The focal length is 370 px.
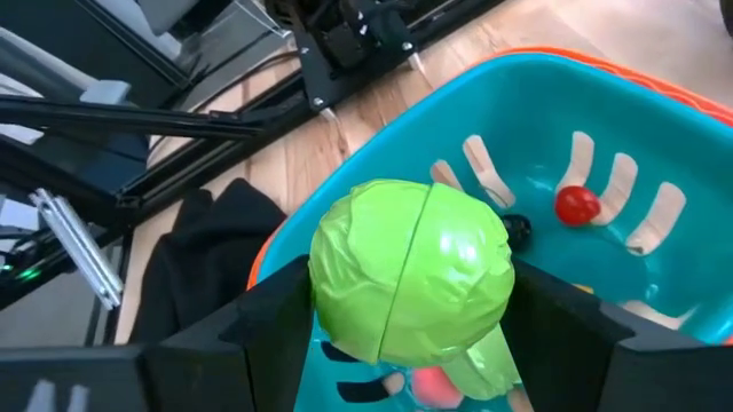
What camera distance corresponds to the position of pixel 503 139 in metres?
0.243

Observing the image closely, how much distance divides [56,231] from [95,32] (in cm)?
264.5

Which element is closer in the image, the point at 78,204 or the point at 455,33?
the point at 455,33

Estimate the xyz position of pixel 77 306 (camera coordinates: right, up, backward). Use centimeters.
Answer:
(-164.4, -55.0, -203.5)

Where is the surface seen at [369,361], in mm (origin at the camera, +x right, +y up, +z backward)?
(-1, -38, -91)

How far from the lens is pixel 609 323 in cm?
6.5

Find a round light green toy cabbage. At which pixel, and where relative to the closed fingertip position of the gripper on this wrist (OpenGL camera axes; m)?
(412, 275), offset (-0.002, 0.004, 0.029)

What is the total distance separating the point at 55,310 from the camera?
2.106 m

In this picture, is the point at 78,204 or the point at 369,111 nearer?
the point at 369,111

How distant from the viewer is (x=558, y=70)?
0.196m

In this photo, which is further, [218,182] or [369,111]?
[218,182]

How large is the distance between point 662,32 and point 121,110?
48.3cm

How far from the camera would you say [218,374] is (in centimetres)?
5.2

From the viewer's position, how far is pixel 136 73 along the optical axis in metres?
2.511

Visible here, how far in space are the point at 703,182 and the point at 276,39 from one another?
8.673ft

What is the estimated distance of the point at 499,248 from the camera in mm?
89

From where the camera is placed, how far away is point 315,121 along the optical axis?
0.416 m
